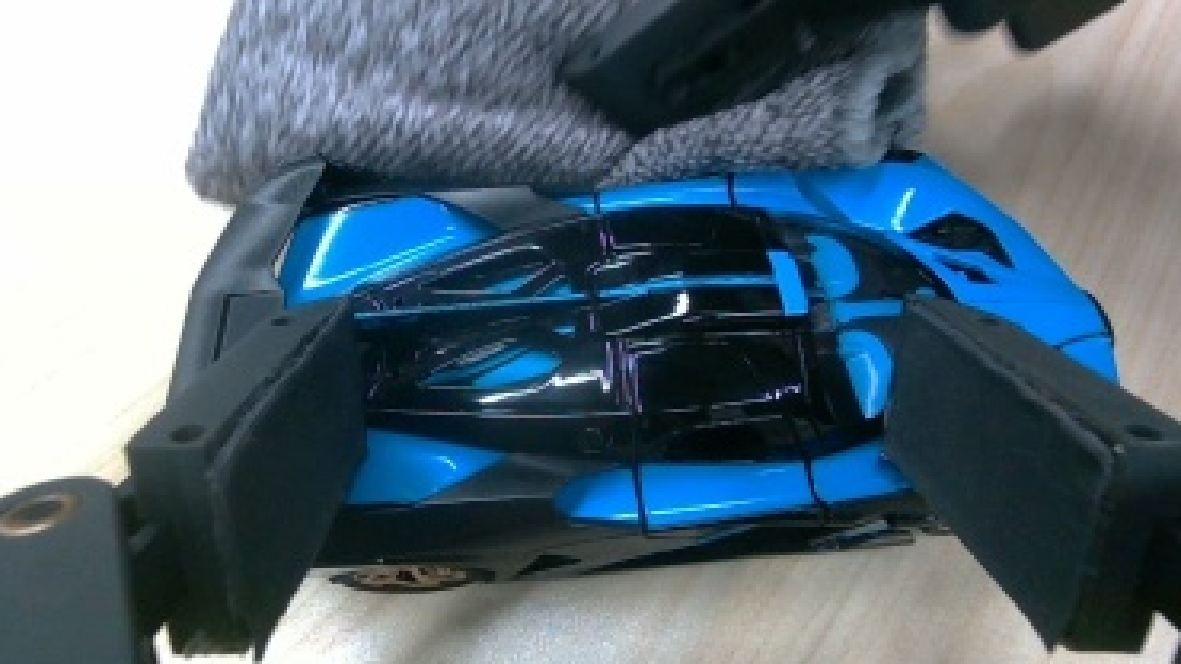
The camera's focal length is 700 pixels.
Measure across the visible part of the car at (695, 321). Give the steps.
True size ≈ 6.4 cm
Opposite edges: (691, 179), (702, 556)
Size in the image = √((702 − 691)² + (556 − 179)²) = 377 px
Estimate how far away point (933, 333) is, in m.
0.081
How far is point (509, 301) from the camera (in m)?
0.111
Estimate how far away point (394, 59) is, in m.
0.126
